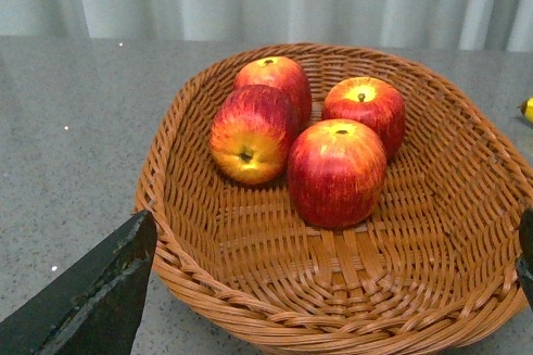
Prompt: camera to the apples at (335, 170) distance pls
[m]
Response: about 0.270 m

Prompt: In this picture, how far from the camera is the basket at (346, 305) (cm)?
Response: about 24.4 cm

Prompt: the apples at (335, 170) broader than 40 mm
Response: yes

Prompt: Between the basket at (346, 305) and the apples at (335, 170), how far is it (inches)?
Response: about 3.1 in

